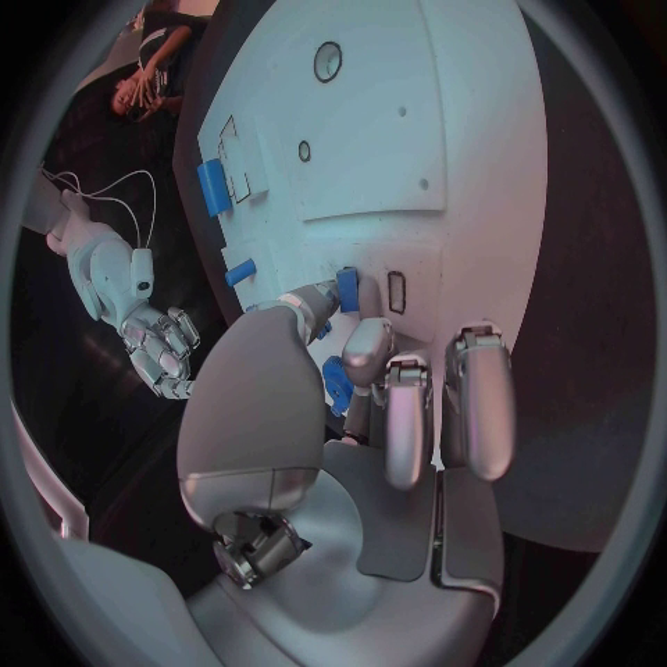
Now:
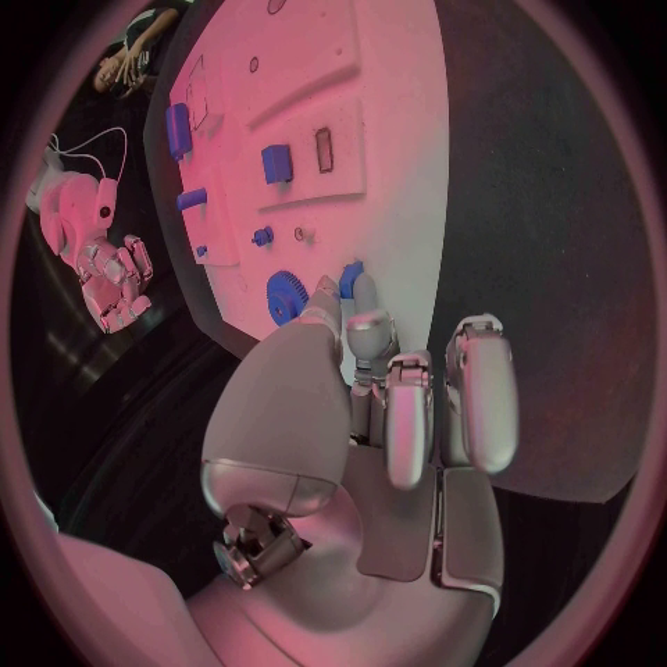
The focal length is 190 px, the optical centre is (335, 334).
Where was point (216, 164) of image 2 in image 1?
[263, 238]
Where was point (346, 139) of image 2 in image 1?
[422, 290]
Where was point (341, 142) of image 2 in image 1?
[416, 291]
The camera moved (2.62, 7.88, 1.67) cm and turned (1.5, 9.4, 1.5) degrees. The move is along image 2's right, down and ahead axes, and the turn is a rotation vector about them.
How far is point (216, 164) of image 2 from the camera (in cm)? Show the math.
In image 1: (263, 238)
Lens distortion: too large to triangulate
Depth ≈ 15.6 cm
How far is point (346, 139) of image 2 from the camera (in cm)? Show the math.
In image 1: (422, 290)
Lens distortion: too large to triangulate
Depth ≈ 9.4 cm
